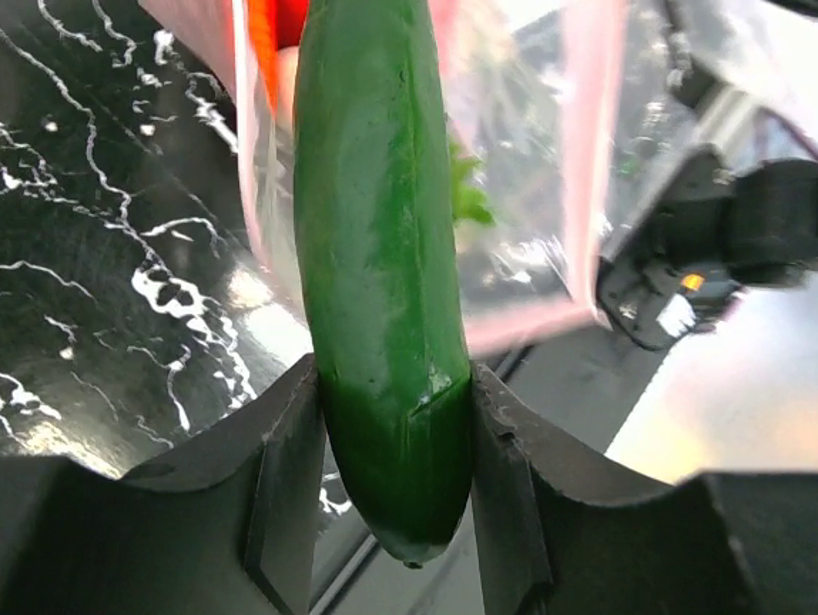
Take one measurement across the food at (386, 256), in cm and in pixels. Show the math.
True size ~ 3.4 cm
Edge pixels: (299, 264), (454, 250)
Size in pixels = sqrt((454 - 299)**2 + (264 - 250)**2) = 156 px
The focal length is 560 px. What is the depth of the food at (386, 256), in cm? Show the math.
Depth = focal length * true size / size in pixels = 560 * 3.4 / 156 = 12.2 cm
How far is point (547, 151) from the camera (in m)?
0.446
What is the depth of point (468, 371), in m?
0.123
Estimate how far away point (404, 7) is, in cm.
11.3
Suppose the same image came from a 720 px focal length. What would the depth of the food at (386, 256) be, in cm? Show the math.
Depth = focal length * true size / size in pixels = 720 * 3.4 / 156 = 15.7 cm
